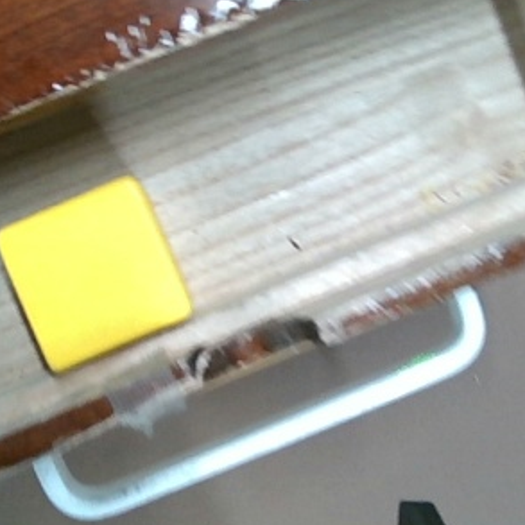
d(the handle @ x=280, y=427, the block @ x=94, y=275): 125 mm
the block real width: 50 mm
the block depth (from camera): 223 mm
